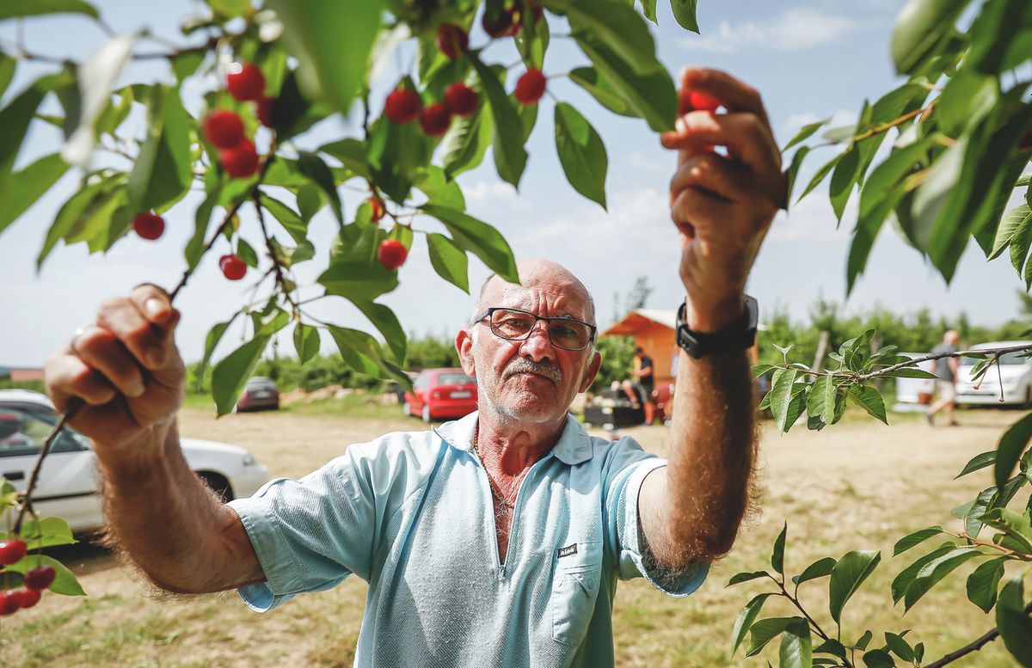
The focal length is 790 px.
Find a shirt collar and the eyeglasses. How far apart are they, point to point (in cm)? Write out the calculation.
Shirt collar: pixel (562, 450), depth ≈ 91.1 cm
Eyeglasses: pixel (530, 321), depth ≈ 96.1 cm
Gap in the image plane ≈ 15.5 cm
Depth gap = 96.1 − 91.1 = 5.0 cm
Straight-line distance = √(gap in the image plane² + depth gap²) = √(15.5² + 5.0²) = 16.3 cm
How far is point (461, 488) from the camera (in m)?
0.874
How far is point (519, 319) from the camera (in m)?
0.967
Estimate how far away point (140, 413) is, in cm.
48.7
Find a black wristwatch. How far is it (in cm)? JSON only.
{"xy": [719, 337], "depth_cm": 55.6}
